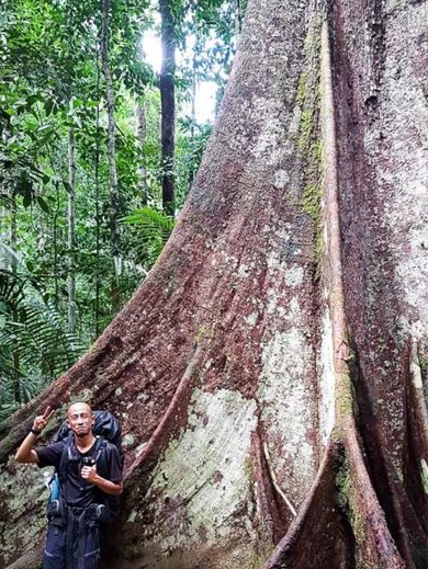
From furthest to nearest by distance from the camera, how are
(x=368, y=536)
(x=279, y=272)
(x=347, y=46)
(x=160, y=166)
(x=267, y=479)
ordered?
(x=160, y=166), (x=347, y=46), (x=279, y=272), (x=267, y=479), (x=368, y=536)

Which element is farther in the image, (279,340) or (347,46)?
(347,46)

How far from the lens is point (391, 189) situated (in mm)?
4225

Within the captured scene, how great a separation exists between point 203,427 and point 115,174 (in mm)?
5967

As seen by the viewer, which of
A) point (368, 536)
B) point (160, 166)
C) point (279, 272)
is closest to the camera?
point (368, 536)

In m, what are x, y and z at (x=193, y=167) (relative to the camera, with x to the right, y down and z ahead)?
(-0.33, -1.88, 10.44)

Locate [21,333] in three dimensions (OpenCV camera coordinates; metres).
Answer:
(-1.81, 0.47, 5.91)

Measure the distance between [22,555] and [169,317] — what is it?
1.60 m

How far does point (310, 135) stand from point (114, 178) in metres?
4.79

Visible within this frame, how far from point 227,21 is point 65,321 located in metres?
6.42

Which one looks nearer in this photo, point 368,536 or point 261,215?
point 368,536

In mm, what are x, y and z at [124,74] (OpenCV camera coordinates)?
(-1472, -3434, 10720)

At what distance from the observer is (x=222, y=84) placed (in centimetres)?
1169

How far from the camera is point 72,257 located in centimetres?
823

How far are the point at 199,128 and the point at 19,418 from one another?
8.66 meters

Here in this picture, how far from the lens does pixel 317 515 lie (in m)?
2.54

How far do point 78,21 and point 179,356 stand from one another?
7.19m

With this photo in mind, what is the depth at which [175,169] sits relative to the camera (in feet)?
34.4

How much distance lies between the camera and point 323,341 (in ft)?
11.8

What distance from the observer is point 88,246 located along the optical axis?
9665 millimetres

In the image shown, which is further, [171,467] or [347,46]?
[347,46]

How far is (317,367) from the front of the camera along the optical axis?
3553 millimetres

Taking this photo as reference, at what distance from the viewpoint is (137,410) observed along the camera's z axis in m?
3.70
